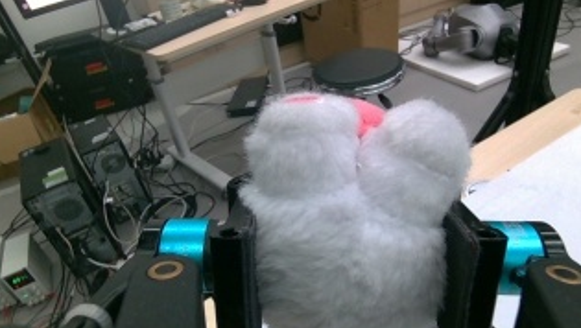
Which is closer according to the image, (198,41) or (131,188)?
(198,41)

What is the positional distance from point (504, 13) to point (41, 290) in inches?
97.43

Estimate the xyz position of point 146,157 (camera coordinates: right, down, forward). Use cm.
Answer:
(-68.8, -3.0, 193.7)

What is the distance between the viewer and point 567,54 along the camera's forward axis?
221.5 centimetres

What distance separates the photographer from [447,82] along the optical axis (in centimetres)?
216.9

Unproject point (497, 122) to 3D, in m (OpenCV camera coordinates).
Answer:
(0.744, -0.149, 1.425)

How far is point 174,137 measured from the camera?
5.775 feet

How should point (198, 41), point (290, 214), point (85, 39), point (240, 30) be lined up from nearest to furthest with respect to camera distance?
point (290, 214) → point (198, 41) → point (240, 30) → point (85, 39)

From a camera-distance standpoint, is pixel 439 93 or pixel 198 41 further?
pixel 439 93

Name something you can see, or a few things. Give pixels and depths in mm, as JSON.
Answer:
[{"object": "toy", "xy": [353, 240], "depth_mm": 79}]

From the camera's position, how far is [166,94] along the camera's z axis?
1656 millimetres

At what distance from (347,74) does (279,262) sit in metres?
1.293

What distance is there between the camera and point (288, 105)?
0.088 metres

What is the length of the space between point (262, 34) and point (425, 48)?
42.65 inches

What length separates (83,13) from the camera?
2500 millimetres

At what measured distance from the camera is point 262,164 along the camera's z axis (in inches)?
3.42

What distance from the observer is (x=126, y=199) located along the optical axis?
1.580m

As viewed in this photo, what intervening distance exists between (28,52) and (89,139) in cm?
120.8
